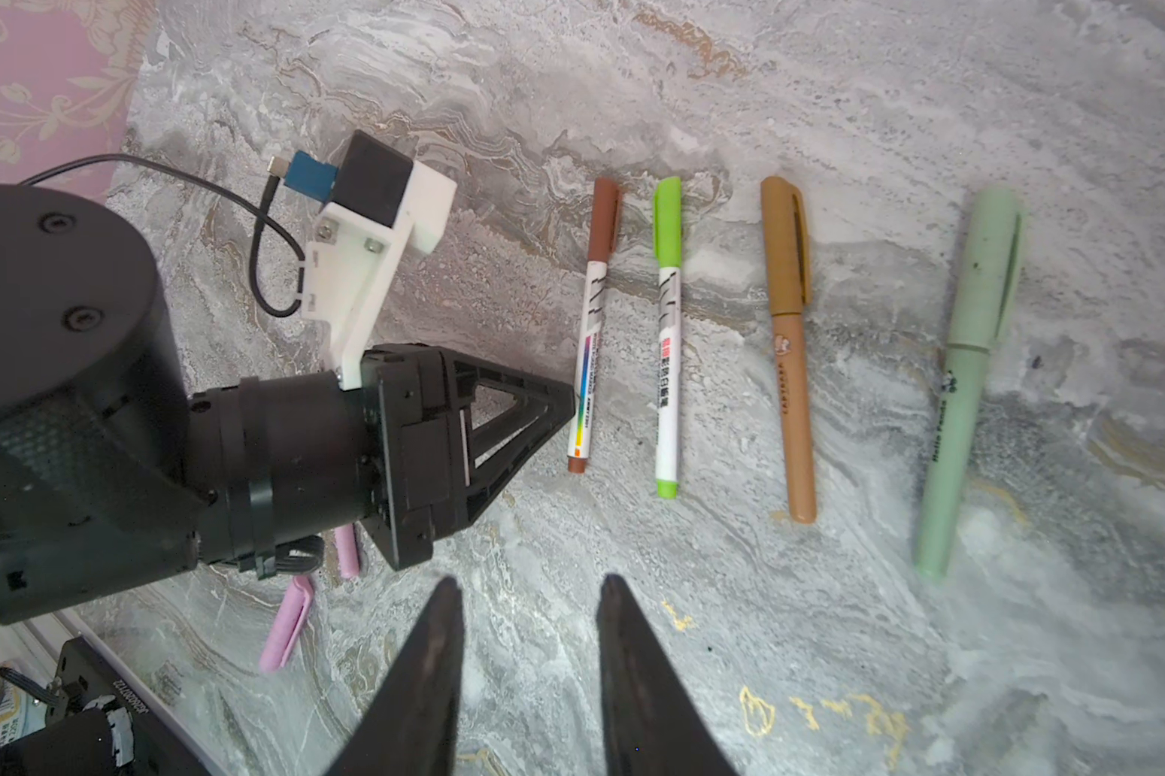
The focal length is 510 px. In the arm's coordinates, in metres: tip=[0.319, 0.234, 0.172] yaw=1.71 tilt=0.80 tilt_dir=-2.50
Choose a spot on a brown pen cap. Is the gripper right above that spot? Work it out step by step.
Brown pen cap: at (786, 225)
Where the gripper would land: (679, 506)
Error right in the image ≈ 0.054 m
Error up in the image ≈ 0.114 m
Image right, in the arm's axes = (cos(yaw), sin(yaw)) = (cos(1.71), sin(1.71)) = (-0.139, 0.990)
Image up, in the arm's axes = (-sin(yaw), cos(yaw)) = (-0.990, -0.139)
Move = error right × image right + error up × image up = 0.054 × (-0.139, 0.990) + 0.114 × (-0.990, -0.139) = (-0.120, 0.038) m
New position = tip + move = (0.319, 0.234) + (-0.120, 0.038) = (0.199, 0.272) m
Distance to move = √((-0.120)² + 0.038²) = 0.126 m
Lined up (within 0.02 m)? 0.126 ≥ 0.02, so no
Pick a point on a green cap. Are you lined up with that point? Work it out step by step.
Green cap: at (670, 190)
Where the gripper would land: (679, 506)
Error right in the image ≈ 0.007 m
Error up in the image ≈ 0.138 m
Image right, in the arm's axes = (cos(yaw), sin(yaw)) = (cos(1.71), sin(1.71)) = (-0.139, 0.990)
Image up, in the arm's axes = (-sin(yaw), cos(yaw)) = (-0.990, -0.139)
Move = error right × image right + error up × image up = 0.007 × (-0.139, 0.990) + 0.138 × (-0.990, -0.139) = (-0.138, -0.012) m
New position = tip + move = (0.319, 0.234) + (-0.138, -0.012) = (0.181, 0.222) m
Distance to move = √((-0.138)² + (-0.012)²) = 0.139 m
Lined up (within 0.02 m)? 0.139 ≥ 0.02, so no
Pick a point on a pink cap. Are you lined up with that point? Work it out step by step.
Pink cap: at (289, 622)
Where the gripper would land: (679, 506)
Error right in the image ≈ -0.244 m
Error up in the image ≈ -0.080 m
Image right, in the arm's axes = (cos(yaw), sin(yaw)) = (cos(1.71), sin(1.71)) = (-0.139, 0.990)
Image up, in the arm's axes = (-sin(yaw), cos(yaw)) = (-0.990, -0.139)
Move = error right × image right + error up × image up = -0.244 × (-0.139, 0.990) + (-0.080) × (-0.990, -0.139) = (0.113, -0.230) m
New position = tip + move = (0.319, 0.234) + (0.113, -0.230) = (0.432, 0.004) m
Distance to move = √(0.113² + (-0.230)²) = 0.256 m
Lined up (within 0.02 m)? 0.256 ≥ 0.02, so no
